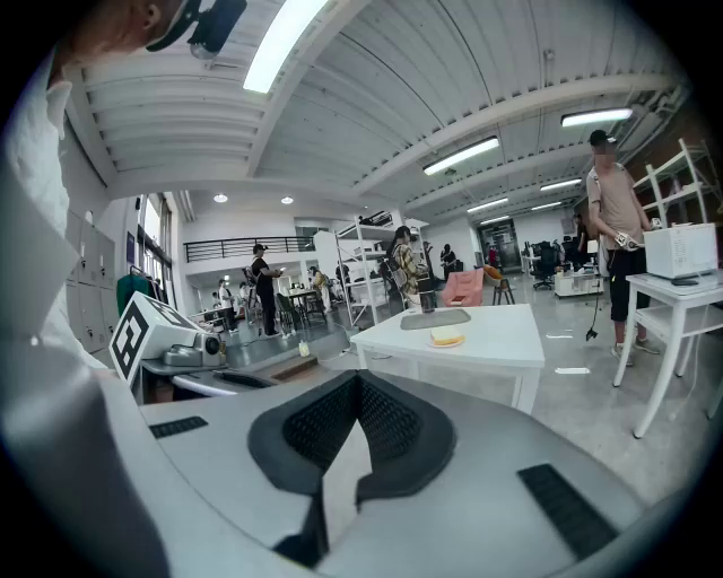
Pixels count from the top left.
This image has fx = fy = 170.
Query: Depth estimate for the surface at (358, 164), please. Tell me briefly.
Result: Estimated at 8 feet.
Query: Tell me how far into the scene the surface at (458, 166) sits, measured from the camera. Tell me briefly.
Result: It's 9 feet away.
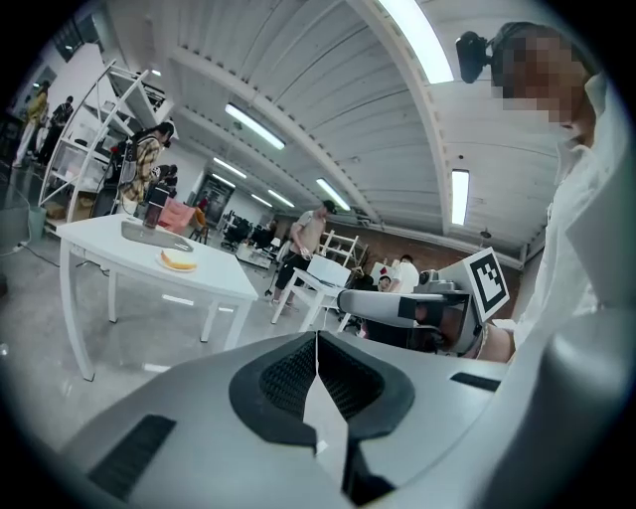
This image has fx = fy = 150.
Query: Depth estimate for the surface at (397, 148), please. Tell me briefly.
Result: Estimated at 6 feet.
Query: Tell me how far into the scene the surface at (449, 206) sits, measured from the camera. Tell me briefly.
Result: It's 6 feet away.
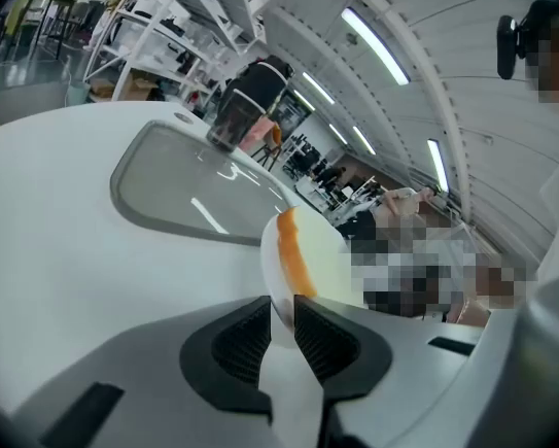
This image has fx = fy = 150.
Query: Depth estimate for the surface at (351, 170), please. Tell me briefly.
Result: Estimated at 15 feet.
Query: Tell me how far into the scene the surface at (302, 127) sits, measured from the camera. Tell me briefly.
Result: It's 14 feet away.
